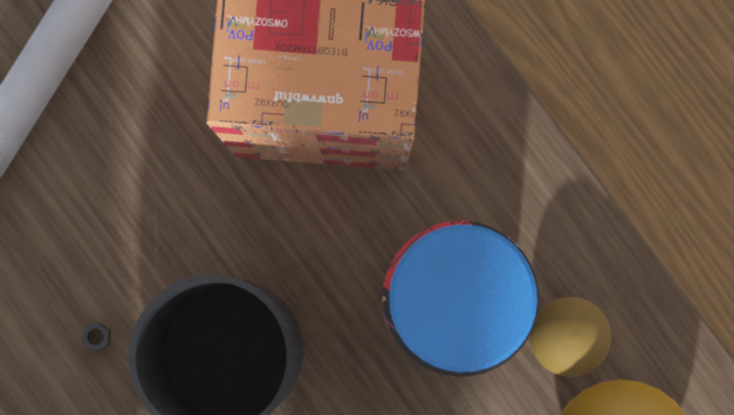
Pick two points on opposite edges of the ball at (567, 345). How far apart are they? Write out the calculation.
Actual size ≈ 3.8 cm
Edge pixels: (558, 373), (584, 300)
Size in the image = √((584 - 558)² + (373 - 300)²) = 77 px
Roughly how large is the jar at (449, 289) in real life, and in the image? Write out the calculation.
Actual size ≈ 6.8 cm
Edge pixels: (399, 250), (522, 346)
Size in the image = √((522 - 399)² + (346 - 250)²) = 156 px
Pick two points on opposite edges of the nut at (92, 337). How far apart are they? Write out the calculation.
Actual size ≈ 1.5 cm
Edge pixels: (82, 342), (110, 330)
Size in the image = √((110 - 82)² + (342 - 330)²) = 30 px
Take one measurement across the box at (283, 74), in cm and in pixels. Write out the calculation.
Actual size ≈ 8.6 cm
Edge pixels: (211, 69), (417, 85)
Size in the image = √((417 - 211)² + (85 - 69)²) = 207 px
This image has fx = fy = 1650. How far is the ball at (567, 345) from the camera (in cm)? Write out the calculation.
Depth = focal length × actual size / size in the image = 1650 × 3.8 / 77 = 81.4 cm
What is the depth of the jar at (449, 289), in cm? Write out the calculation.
Depth = focal length × actual size / size in the image = 1650 × 6.8 / 156 = 71.9 cm
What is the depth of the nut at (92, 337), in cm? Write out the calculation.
Depth = focal length × actual size / size in the image = 1650 × 1.5 / 30 = 82.5 cm
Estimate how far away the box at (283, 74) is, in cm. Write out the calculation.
Depth = focal length × actual size / size in the image = 1650 × 8.6 / 207 = 68.6 cm
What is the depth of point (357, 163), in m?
0.828
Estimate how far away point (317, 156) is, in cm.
80.8
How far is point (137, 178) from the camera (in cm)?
84.6
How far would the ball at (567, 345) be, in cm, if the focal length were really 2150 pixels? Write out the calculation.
Depth = focal length × actual size / size in the image = 2150 × 3.8 / 77 = 106.1 cm
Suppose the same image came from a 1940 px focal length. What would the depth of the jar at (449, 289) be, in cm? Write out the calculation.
Depth = focal length × actual size / size in the image = 1940 × 6.8 / 156 = 84.6 cm
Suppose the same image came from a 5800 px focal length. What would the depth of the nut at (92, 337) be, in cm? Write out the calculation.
Depth = focal length × actual size / size in the image = 5800 × 1.5 / 30 = 290.0 cm
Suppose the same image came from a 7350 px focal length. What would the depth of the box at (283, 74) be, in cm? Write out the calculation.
Depth = focal length × actual size / size in the image = 7350 × 8.6 / 207 = 305.4 cm
